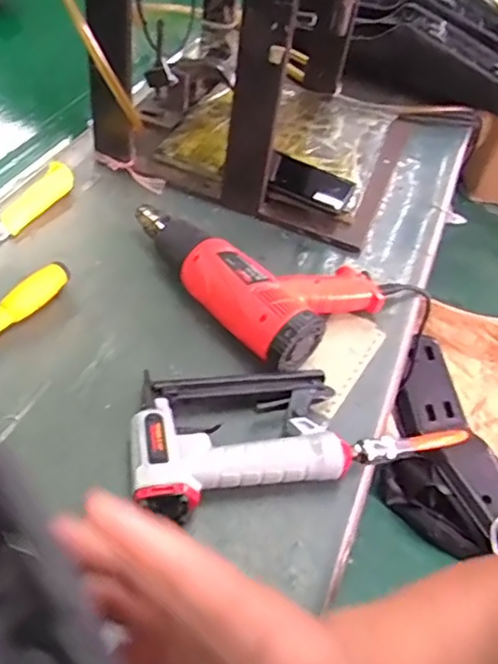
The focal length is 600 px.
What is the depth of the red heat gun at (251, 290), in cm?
70.6
